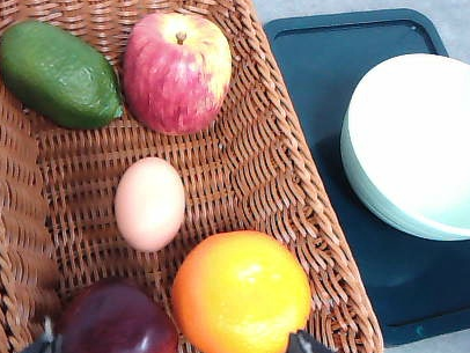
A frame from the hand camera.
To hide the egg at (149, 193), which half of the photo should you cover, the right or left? left
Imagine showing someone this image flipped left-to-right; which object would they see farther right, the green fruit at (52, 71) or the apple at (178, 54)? the green fruit
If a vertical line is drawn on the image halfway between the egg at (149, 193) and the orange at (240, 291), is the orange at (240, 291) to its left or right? right
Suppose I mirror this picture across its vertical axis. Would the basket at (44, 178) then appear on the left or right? right
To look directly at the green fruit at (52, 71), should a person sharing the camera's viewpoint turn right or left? left
